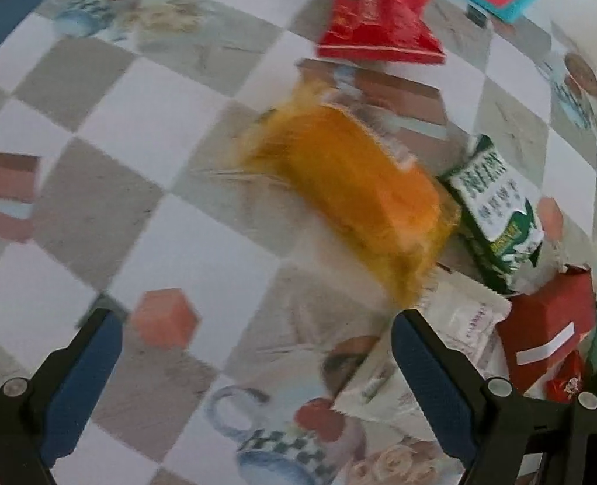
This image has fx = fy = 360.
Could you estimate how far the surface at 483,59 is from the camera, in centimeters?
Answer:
21.5 centimeters
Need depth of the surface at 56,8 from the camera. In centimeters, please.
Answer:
17.0 centimeters
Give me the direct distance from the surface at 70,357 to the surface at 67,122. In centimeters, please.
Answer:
14.8 centimeters
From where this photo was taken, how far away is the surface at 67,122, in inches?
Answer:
6.3 inches
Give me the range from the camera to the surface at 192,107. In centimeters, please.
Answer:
17.4 centimeters
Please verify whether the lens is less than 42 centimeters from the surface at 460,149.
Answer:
Yes
